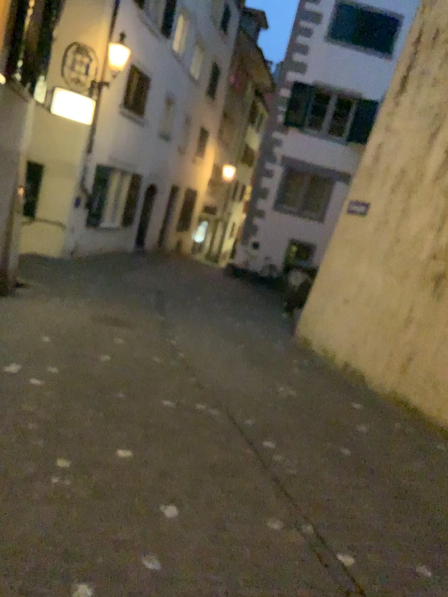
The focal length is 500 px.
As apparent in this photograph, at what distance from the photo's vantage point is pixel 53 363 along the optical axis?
4598 millimetres

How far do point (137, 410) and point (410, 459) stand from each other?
234cm

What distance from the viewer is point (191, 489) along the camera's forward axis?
2898 mm

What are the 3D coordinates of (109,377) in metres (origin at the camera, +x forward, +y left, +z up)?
(4.68, 1.05, -0.80)

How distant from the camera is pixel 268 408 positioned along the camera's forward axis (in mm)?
4973

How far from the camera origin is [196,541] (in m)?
2.40

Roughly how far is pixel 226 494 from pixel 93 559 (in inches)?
41.1

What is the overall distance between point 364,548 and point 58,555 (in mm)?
1614

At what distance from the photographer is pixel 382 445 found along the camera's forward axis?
4500 millimetres

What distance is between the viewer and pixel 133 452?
320 cm

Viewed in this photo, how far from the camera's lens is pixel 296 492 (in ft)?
10.6

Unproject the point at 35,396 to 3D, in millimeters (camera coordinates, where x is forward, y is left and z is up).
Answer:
(3695, 1380, -766)

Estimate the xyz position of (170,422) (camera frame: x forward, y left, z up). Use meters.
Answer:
(3.95, 0.41, -1.02)

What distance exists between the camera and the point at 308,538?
2.69 meters

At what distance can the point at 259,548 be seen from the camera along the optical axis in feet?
8.14
